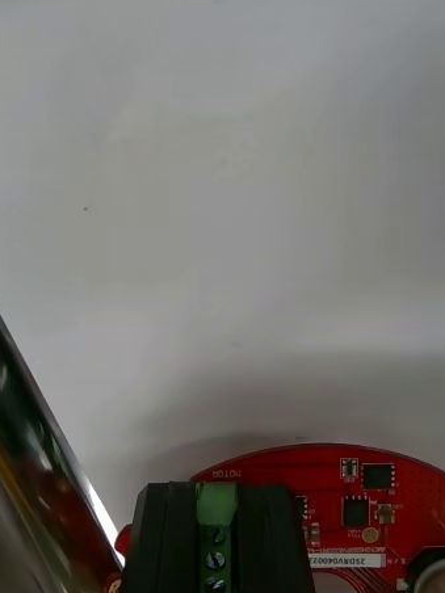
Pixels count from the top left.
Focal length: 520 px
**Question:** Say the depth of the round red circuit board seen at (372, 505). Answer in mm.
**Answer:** 114 millimeters

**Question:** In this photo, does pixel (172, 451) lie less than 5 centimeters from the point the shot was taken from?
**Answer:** nope

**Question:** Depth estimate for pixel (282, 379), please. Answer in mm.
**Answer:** 120 millimeters

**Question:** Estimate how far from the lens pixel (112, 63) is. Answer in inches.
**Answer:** 3.7 inches

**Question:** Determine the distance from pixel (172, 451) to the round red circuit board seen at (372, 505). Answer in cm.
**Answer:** 4.6 centimeters

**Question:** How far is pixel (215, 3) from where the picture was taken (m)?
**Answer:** 0.091 meters

